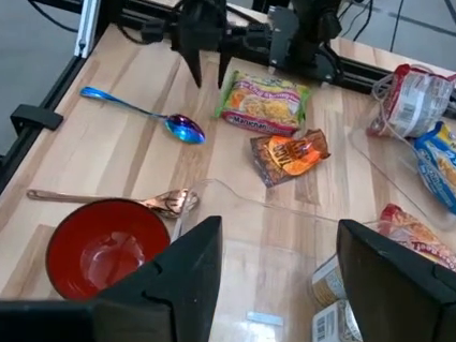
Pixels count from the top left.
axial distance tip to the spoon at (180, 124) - 41.0 centimetres
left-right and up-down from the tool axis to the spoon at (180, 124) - 11.2 centimetres to the left, 5.8 centimetres down
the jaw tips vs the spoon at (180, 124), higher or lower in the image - lower
